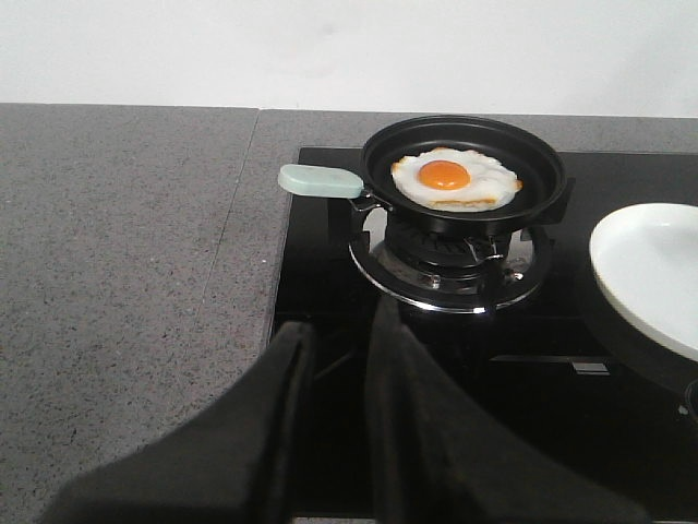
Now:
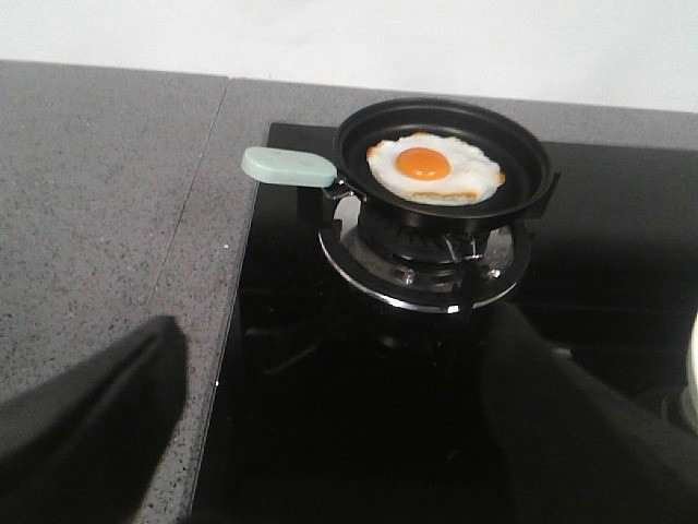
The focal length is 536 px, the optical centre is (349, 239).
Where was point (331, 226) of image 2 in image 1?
[360, 237]
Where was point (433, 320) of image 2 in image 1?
[461, 320]
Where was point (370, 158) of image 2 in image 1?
[394, 173]
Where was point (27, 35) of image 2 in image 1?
[76, 81]
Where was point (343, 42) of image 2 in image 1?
[363, 70]
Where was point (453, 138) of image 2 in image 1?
[471, 151]
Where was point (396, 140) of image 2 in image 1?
[417, 155]
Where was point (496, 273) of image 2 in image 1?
[519, 275]
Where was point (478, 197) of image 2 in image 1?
[497, 202]
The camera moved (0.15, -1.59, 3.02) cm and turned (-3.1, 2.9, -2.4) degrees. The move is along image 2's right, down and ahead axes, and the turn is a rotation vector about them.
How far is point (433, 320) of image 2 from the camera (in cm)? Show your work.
Same point in image 1: (461, 320)
Lens distortion: small
With the camera's turn undone = (461, 320) rotated by (3.1, -2.9, 2.4) degrees = (429, 294)
Parallax in y = 294 − 320 = -26 px
Pixels from centre = 294 − 239 = 55 px
Depth = (focal length × move down − pixels from centre × move ahead) / parallax = (536 × (-1.59) − 55 × 3.02) / (-26) = (-852.24 − 166.1) / (-26) = -1018.34 / (-26) = 39.2 cm
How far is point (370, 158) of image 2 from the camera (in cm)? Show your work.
Same point in image 1: (394, 173)
Lens distortion: small
With the camera's turn undone = (394, 173) rotated by (3.1, -2.9, 2.4) degrees = (370, 145)
Parallax in y = 145 − 158 = -13 px
Pixels from centre = 145 − 239 = -94 px
Depth = (focal length × move down − pixels from centre × move ahead) / parallax = (536 × (-1.59) − (-94) × 3.02) / (-13) = (-852.24 − (-283.88)) / (-13) = -568.36 / (-13) = 43.7 cm
